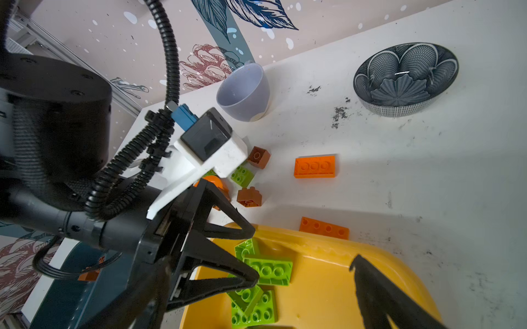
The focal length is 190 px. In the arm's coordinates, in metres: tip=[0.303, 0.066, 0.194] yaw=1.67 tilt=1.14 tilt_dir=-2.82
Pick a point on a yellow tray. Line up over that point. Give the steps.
Yellow tray: at (317, 302)
Going straight down, the gripper lands at: (326, 287)
Gap right in the picture ≈ -0.014 m
Gap up in the picture ≈ -0.014 m
Picture right, in the arm's axes = (cos(yaw), sin(yaw)) = (cos(1.67), sin(1.67)) = (-0.099, 0.995)
Picture up, in the arm's axes = (-sin(yaw), cos(yaw)) = (-0.995, -0.099)
Move = gap right × picture right + gap up × picture up = -0.014 × (-0.099, 0.995) + (-0.014) × (-0.995, -0.099) = (0.015, -0.013) m
New position = tip + move = (0.303, 0.066) + (0.015, -0.013) = (0.318, 0.053) m
Distance to move = √(0.015² + (-0.013)²) = 0.01985 m
Lined up before moving (within 0.02 m)? 0.01985 < 0.02, so yes
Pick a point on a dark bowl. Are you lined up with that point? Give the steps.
Dark bowl: at (401, 78)
Going straight down, the gripper lands at: (326, 287)
Gap right in the picture ≈ 0.173 m
Gap up in the picture ≈ 0.250 m
Picture right, in the arm's axes = (cos(yaw), sin(yaw)) = (cos(1.67), sin(1.67)) = (-0.099, 0.995)
Picture up, in the arm's axes = (-sin(yaw), cos(yaw)) = (-0.995, -0.099)
Move = gap right × picture right + gap up × picture up = 0.173 × (-0.099, 0.995) + 0.250 × (-0.995, -0.099) = (-0.266, 0.147) m
New position = tip + move = (0.303, 0.066) + (-0.266, 0.147) = (0.037, 0.213) m
Distance to move = √((-0.266)² + 0.147²) = 0.304 m
Lined up (within 0.02 m)? 0.304 ≥ 0.02, so no
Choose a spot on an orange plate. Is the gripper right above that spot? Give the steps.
Orange plate: at (317, 167)
Going straight down, the gripper lands at: (326, 287)
Gap right in the picture ≈ 0.019 m, after correcting for the viewing angle (in raw pixels, the point is left of the landing spot)
Gap up in the picture ≈ 0.149 m
Picture right, in the arm's axes = (cos(yaw), sin(yaw)) = (cos(1.67), sin(1.67)) = (-0.099, 0.995)
Picture up, in the arm's axes = (-sin(yaw), cos(yaw)) = (-0.995, -0.099)
Move = gap right × picture right + gap up × picture up = 0.019 × (-0.099, 0.995) + 0.149 × (-0.995, -0.099) = (-0.150, 0.004) m
New position = tip + move = (0.303, 0.066) + (-0.150, 0.004) = (0.153, 0.070) m
Distance to move = √((-0.150)² + 0.004²) = 0.150 m
Lined up (within 0.02 m)? 0.150 ≥ 0.02, so no
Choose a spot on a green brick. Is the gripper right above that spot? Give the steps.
Green brick: at (242, 176)
Going straight down, the gripper lands at: (326, 287)
Gap right in the picture ≈ -0.117 m
Gap up in the picture ≈ 0.168 m
Picture right, in the arm's axes = (cos(yaw), sin(yaw)) = (cos(1.67), sin(1.67)) = (-0.099, 0.995)
Picture up, in the arm's axes = (-sin(yaw), cos(yaw)) = (-0.995, -0.099)
Move = gap right × picture right + gap up × picture up = -0.117 × (-0.099, 0.995) + 0.168 × (-0.995, -0.099) = (-0.156, -0.133) m
New position = tip + move = (0.303, 0.066) + (-0.156, -0.133) = (0.147, -0.067) m
Distance to move = √((-0.156)² + (-0.133)²) = 0.205 m
Lined up (within 0.02 m)? 0.205 ≥ 0.02, so no
